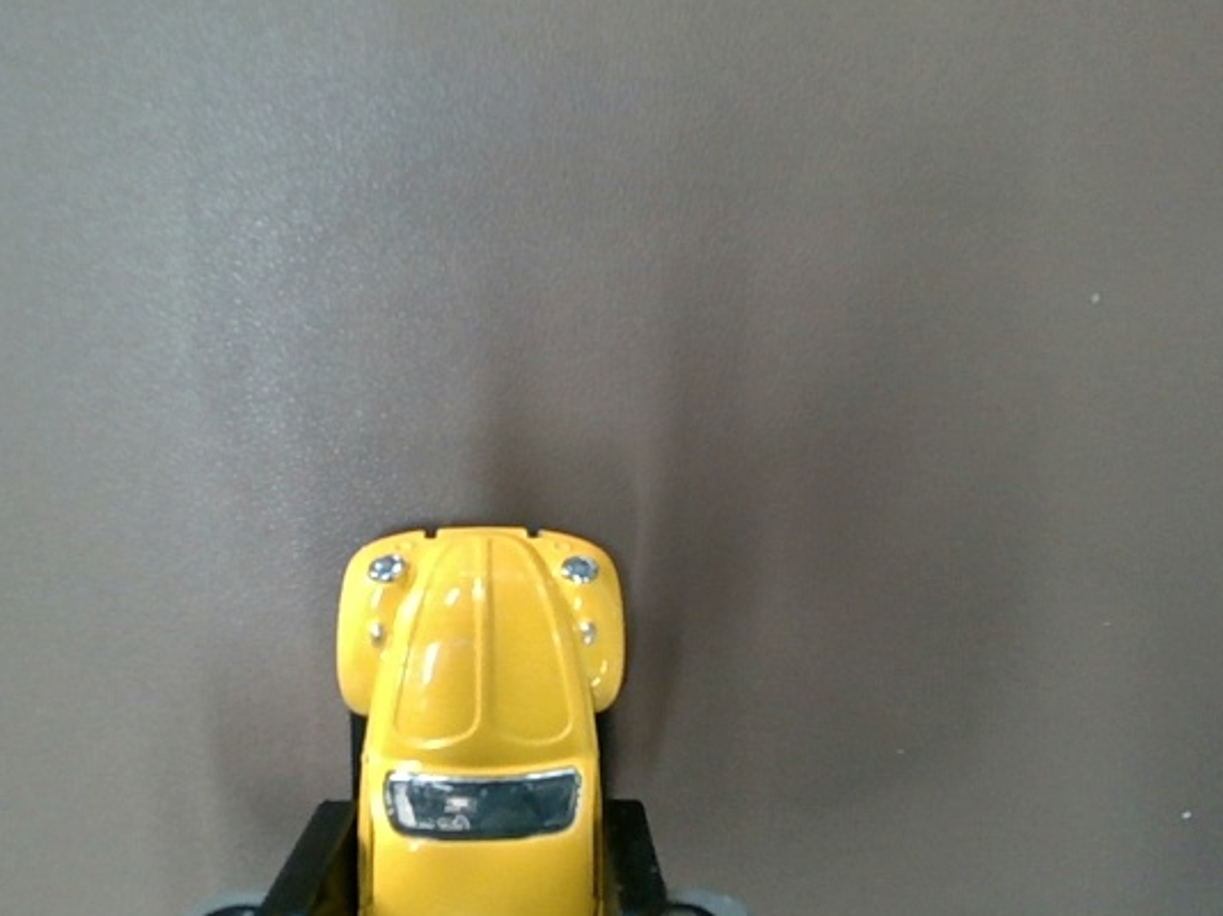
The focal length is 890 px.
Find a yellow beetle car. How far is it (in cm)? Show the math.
Location: (477, 633)
Edges: (360, 788), (598, 788)
Size in the image = 598 - 360 = 238 px
Actual size ≈ 3.6 cm
Distance from the camera = focal length * actual size / size in the image = 890 * 3.6 / 238 = 13.5 cm
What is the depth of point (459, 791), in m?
0.129
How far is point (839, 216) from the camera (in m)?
0.153
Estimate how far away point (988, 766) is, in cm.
17.1
